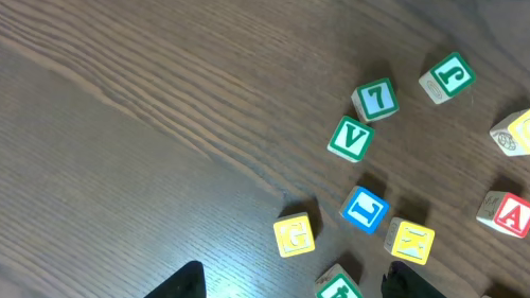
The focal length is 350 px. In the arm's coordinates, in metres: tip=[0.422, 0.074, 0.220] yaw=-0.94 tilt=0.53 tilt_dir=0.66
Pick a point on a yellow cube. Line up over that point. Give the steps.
Yellow cube: at (295, 240)
Going straight down, the gripper lands at: (293, 216)
Offset right in the image ~ 0.002 m
Offset up in the image ~ -0.020 m
Image right, in the arm's axes = (cos(yaw), sin(yaw)) = (cos(-0.94), sin(-0.94)) = (0.590, -0.808)
Image up, in the arm's axes = (-sin(yaw), cos(yaw)) = (0.808, 0.590)
Move = offset right * image right + offset up * image up = 0.002 * (0.590, -0.808) + (-0.020) * (0.808, 0.590) = (-0.015, -0.013) m
New position = tip + move = (0.422, 0.074) + (-0.015, -0.013) = (0.407, 0.061) m
Distance to move = sqrt((-0.015)**2 + (-0.013)**2) = 0.01985 m
Already lined up (within 0.02 m)? 0.01985 < 0.02, so yes
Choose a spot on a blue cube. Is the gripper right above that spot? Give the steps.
Blue cube: at (366, 207)
Going straight down, the gripper lands at: (293, 216)
Offset right in the image ~ 0.062 m
Offset up in the image ~ 0.008 m
Image right, in the arm's axes = (cos(yaw), sin(yaw)) = (cos(-0.94), sin(-0.94)) = (0.590, -0.808)
Image up, in the arm's axes = (-sin(yaw), cos(yaw)) = (0.808, 0.590)
Move = offset right * image right + offset up * image up = 0.062 * (0.590, -0.808) + 0.008 * (0.808, 0.590) = (0.043, -0.045) m
New position = tip + move = (0.422, 0.074) + (0.043, -0.045) = (0.465, 0.029) m
Distance to move = sqrt(0.043**2 + (-0.045)**2) = 0.062 m
Lined up (within 0.02 m)? 0.062 >= 0.02, so no
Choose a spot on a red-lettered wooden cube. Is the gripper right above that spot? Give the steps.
Red-lettered wooden cube: at (507, 212)
Going straight down, the gripper lands at: (293, 216)
Offset right in the image ~ 0.180 m
Offset up in the image ~ 0.005 m
Image right, in the arm's axes = (cos(yaw), sin(yaw)) = (cos(-0.94), sin(-0.94)) = (0.590, -0.808)
Image up, in the arm's axes = (-sin(yaw), cos(yaw)) = (0.808, 0.590)
Move = offset right * image right + offset up * image up = 0.180 * (0.590, -0.808) + 0.005 * (0.808, 0.590) = (0.110, -0.142) m
New position = tip + move = (0.422, 0.074) + (0.110, -0.142) = (0.532, -0.068) m
Distance to move = sqrt(0.110**2 + (-0.142)**2) = 0.180 m
Lined up (within 0.02 m)? 0.180 >= 0.02, so no
